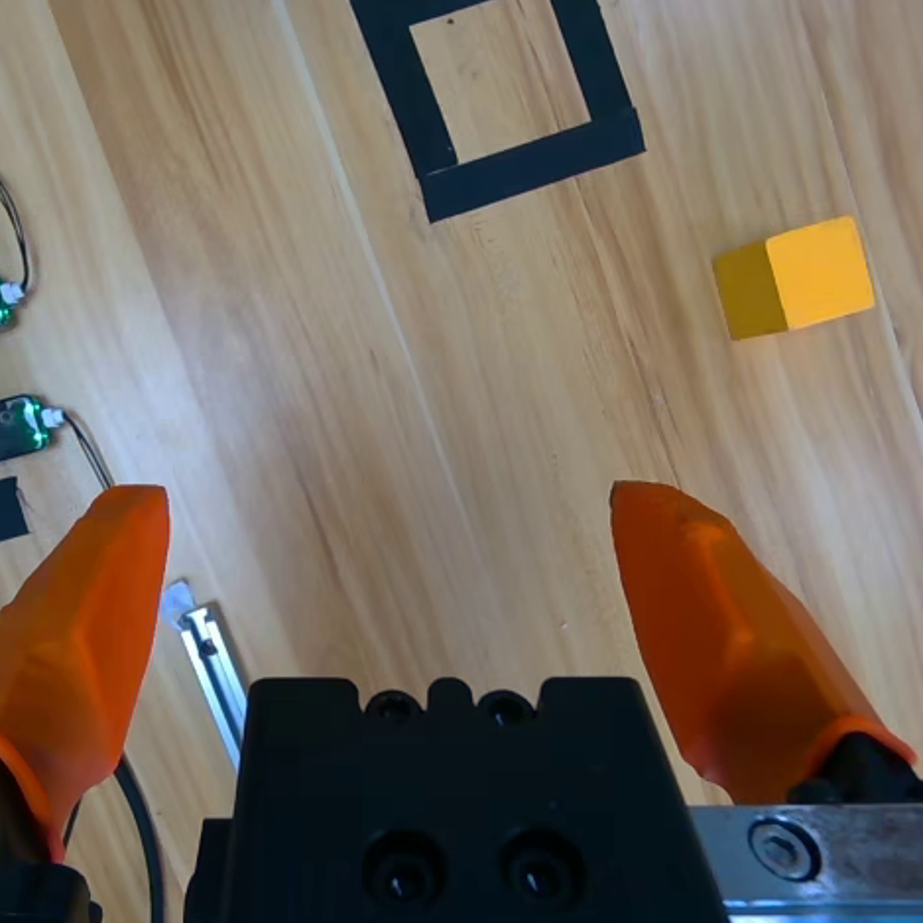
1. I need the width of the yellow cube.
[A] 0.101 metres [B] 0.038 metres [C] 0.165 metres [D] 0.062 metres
B
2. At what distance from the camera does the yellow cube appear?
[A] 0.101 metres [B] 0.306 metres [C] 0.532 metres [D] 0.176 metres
B
